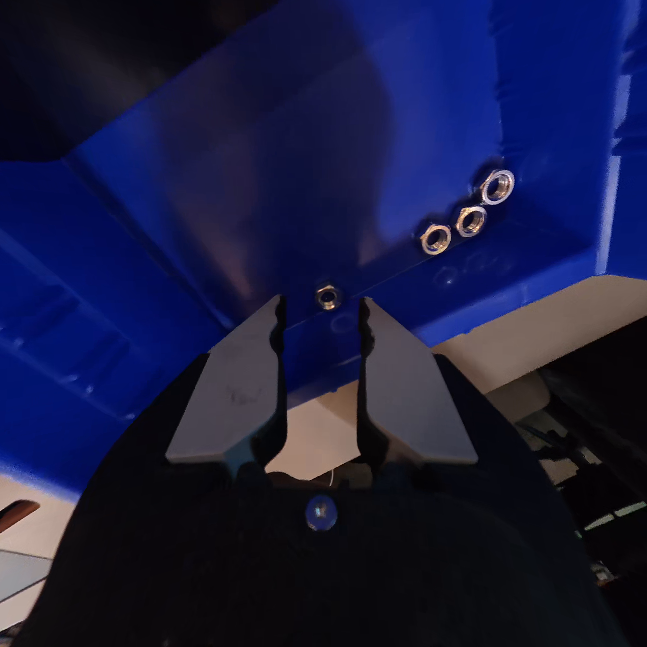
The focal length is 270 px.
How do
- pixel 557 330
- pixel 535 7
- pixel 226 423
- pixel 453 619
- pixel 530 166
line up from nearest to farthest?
pixel 453 619 < pixel 226 423 < pixel 535 7 < pixel 530 166 < pixel 557 330

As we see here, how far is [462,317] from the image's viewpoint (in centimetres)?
12.9

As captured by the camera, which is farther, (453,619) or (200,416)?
(200,416)

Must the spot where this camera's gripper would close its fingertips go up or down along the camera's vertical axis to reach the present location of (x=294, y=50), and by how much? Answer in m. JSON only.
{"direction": "up", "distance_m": 0.094}

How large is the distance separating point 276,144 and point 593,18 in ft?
0.366

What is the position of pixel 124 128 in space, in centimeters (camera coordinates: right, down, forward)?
(-8.4, -8.2, 11.4)

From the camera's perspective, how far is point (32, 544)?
29.5 centimetres

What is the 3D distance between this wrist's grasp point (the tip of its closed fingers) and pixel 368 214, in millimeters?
50

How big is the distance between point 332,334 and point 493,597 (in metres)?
0.122

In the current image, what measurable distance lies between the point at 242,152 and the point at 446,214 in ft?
0.358

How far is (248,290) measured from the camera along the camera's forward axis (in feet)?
0.526

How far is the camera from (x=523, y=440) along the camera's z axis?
0.066 metres

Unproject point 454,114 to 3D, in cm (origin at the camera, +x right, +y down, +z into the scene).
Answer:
(6.0, -9.6, 12.5)

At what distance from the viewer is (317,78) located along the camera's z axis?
4.44 inches

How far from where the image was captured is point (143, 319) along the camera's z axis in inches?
4.89

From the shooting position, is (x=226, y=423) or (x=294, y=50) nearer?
(x=226, y=423)

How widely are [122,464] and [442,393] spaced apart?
82 mm

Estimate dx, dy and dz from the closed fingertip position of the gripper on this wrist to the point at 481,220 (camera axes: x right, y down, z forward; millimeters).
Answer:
(85, -40, -7)

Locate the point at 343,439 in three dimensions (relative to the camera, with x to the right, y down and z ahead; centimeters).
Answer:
(1.9, 10.9, 25.5)

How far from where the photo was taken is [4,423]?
0.239ft

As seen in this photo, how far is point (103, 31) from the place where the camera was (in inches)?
3.79

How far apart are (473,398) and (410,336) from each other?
32 mm

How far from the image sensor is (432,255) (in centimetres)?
16.2

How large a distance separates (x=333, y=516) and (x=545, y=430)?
6.898ft

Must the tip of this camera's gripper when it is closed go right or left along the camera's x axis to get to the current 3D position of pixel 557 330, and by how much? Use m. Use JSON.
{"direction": "right", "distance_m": 0.181}

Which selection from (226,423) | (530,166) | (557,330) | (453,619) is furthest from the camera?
(557,330)

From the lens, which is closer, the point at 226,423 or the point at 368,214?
the point at 226,423
